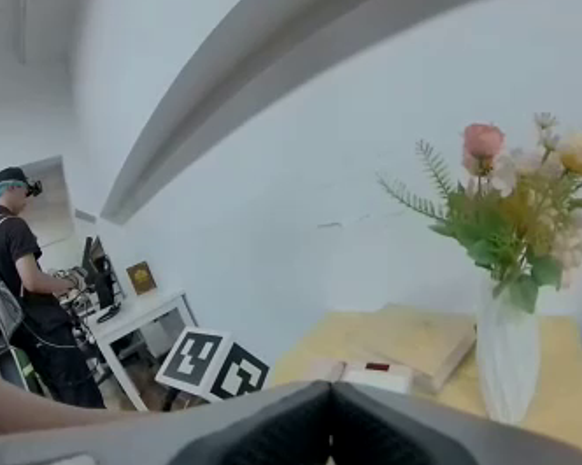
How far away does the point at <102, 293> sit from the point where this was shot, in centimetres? roughly 206.1cm
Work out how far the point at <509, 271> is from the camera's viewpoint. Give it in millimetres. roughly 171mm
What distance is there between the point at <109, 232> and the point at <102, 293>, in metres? roughly 0.575m
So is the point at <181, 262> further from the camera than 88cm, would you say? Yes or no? yes
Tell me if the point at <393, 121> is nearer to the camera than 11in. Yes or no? no
